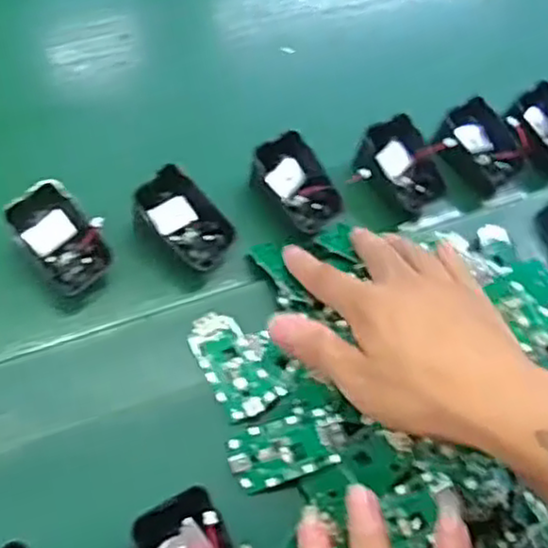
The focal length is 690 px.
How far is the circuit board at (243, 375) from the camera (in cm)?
41.6
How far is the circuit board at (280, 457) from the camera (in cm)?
38.6
